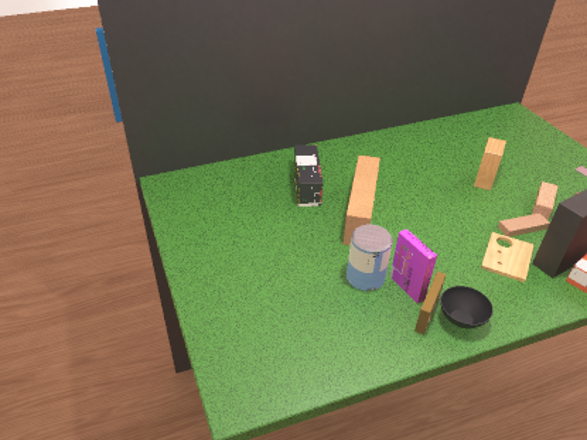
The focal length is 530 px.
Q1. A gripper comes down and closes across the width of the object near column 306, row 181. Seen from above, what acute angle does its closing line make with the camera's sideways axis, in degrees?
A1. 4

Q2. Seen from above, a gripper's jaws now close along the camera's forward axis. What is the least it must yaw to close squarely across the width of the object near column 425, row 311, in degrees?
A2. 63

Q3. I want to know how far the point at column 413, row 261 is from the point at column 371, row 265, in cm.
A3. 8

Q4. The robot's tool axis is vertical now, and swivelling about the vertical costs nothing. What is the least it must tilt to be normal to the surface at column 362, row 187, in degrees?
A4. 0

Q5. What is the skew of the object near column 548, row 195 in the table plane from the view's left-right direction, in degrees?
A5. 63

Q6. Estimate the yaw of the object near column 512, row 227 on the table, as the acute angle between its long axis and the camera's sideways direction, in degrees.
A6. 17

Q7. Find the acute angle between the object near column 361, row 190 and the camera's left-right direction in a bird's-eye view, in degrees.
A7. 78

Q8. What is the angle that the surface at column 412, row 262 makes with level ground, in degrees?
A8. 90

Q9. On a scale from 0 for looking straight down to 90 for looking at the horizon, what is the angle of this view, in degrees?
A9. 50

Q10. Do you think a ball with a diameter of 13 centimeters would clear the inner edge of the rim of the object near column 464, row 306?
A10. No.

